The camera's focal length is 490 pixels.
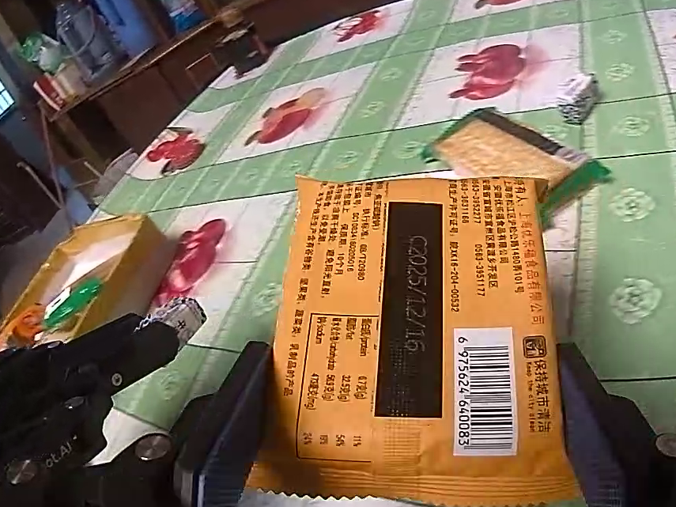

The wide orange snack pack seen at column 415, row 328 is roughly 2.6 inches across.
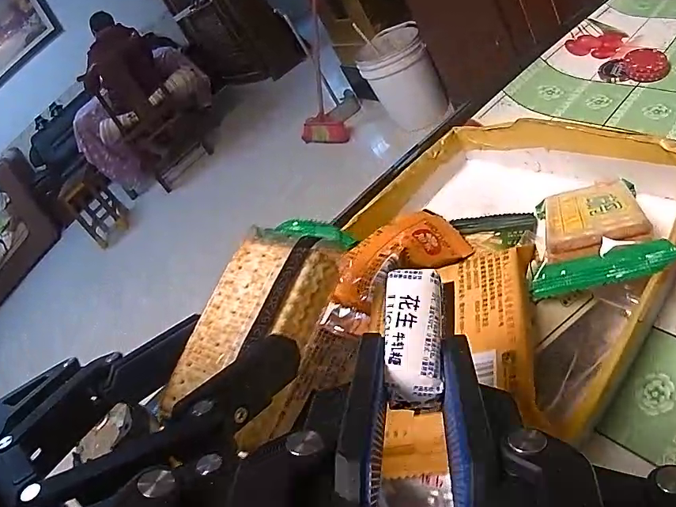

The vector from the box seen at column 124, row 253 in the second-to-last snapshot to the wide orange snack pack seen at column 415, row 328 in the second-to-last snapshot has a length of 11.2 inches.
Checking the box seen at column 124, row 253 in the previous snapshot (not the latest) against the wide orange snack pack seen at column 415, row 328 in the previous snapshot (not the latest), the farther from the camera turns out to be the box.
